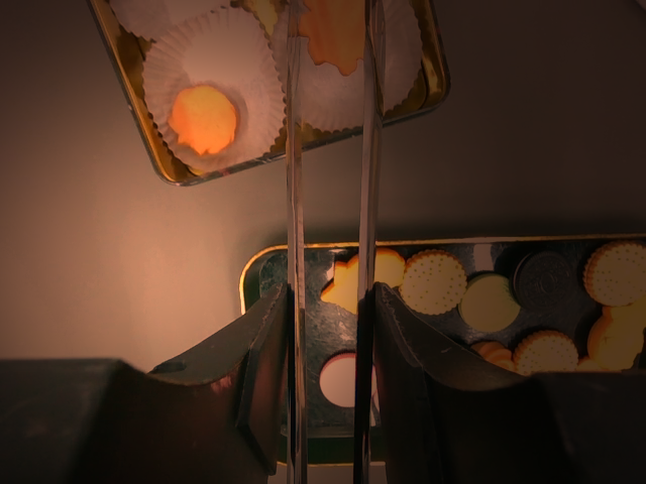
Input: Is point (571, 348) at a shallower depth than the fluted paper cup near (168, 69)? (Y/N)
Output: N
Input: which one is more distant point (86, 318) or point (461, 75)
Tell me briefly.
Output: I think point (86, 318).
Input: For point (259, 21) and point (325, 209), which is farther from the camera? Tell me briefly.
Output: Point (325, 209) is more distant.
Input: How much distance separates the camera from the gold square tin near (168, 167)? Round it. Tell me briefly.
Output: It's about 9 inches away.
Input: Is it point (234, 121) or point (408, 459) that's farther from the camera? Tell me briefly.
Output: The more distant is point (234, 121).
